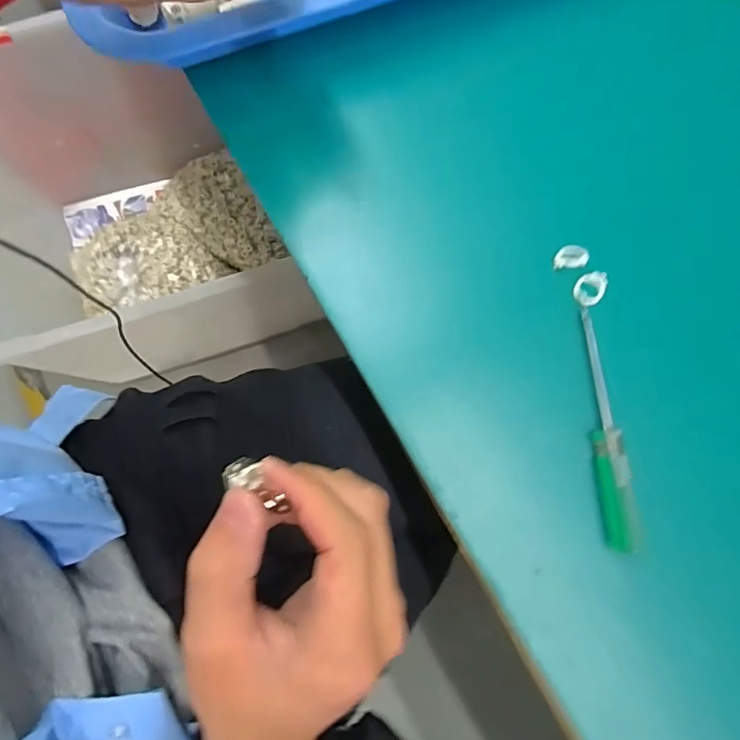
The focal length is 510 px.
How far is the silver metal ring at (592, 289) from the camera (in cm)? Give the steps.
Opposite edges: (591, 272), (590, 307)
Real size across the line of sight: about 1.9 cm
Size in the image = sqrt((591 - 590)^2 + (307 - 272)^2) = 35 px
Depth = focal length * real size / size in the image = 510 * 1.9 / 35 = 27.7 cm
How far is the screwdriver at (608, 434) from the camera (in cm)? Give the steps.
Opposite edges: (588, 308), (622, 553)
Real size across the line of sight: about 12.0 cm
Size in the image = sqrt((622 - 588)^2 + (553 - 308)^2) = 247 px
Depth = focal length * real size / size in the image = 510 * 12.0 / 247 = 24.8 cm
